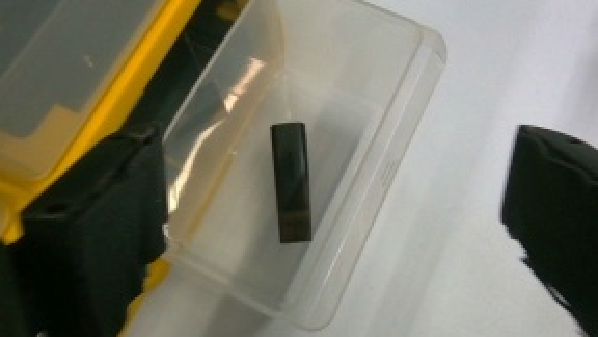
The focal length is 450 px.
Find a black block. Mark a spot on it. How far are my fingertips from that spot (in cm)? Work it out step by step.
Where the fingertips would meet: at (333, 165), depth ≈ 11.4 cm
Black block: at (291, 184), depth ≈ 22.2 cm
Ahead = object depth - fingertip depth = 22.2 - 11.4 = 10.8 cm
Right of the fingertips ≈ -1.1 cm
Down from the fingertips ≈ 1.6 cm
Straight-line distance = sqrt(ahead^2 + right^2 + down^2) = sqrt(10.8^2 + (-1.1)^2 + 1.6^2) = 11.0 cm
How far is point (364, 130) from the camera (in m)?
0.265
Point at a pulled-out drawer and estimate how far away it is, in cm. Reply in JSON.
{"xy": [395, 125], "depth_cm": 15.7}
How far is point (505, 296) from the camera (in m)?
0.229
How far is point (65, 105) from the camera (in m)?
0.146
